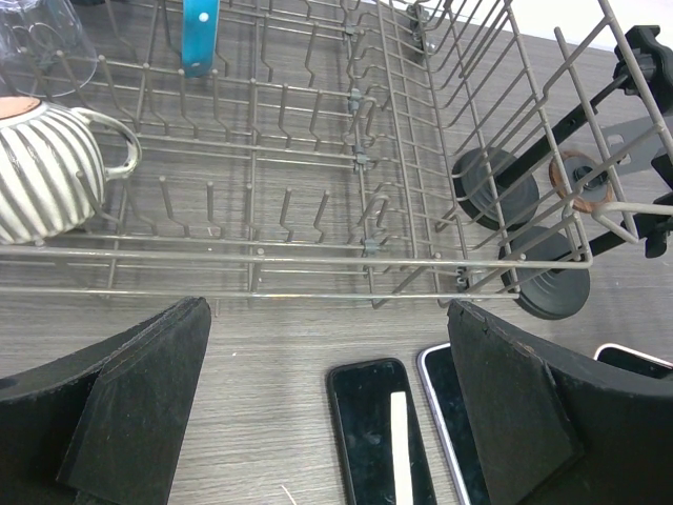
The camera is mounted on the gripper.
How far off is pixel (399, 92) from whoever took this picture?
It's about 19.7 in away.
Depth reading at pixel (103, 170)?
I'd estimate 11.9 in.
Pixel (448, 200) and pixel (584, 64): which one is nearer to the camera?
pixel (448, 200)
